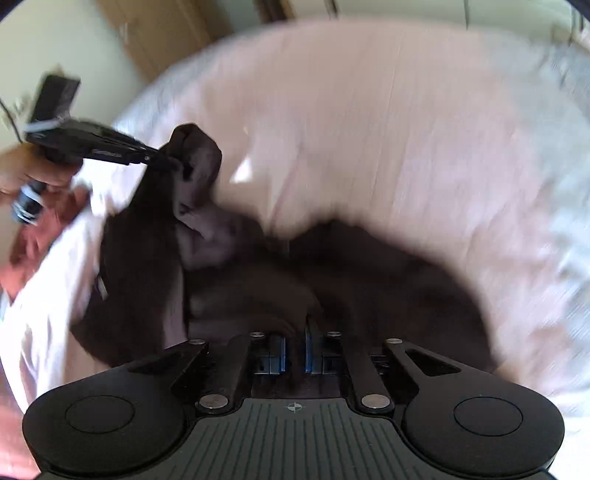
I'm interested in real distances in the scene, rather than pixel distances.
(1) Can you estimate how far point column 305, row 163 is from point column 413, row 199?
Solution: 124mm
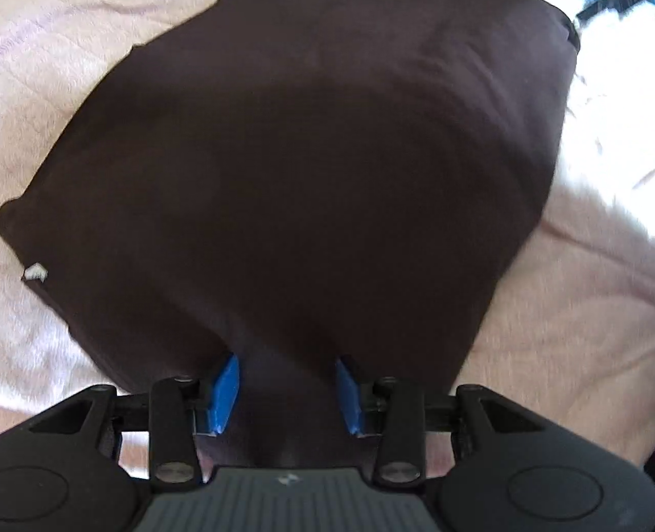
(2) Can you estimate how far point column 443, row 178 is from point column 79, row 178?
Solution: 238mm
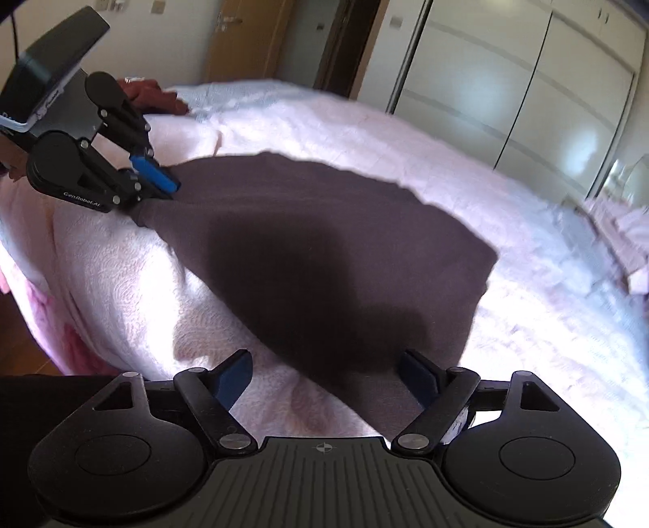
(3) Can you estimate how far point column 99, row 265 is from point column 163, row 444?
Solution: 211mm
